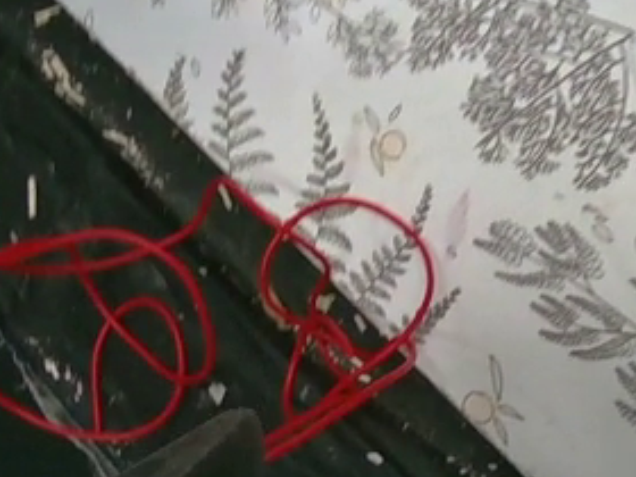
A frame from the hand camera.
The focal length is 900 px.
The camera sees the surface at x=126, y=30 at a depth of 28.6 centimeters.
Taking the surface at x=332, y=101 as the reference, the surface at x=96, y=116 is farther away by 4.8 centimeters.
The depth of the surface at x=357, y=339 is 24.2 centimeters.
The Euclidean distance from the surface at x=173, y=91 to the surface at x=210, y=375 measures 8.3 centimeters.
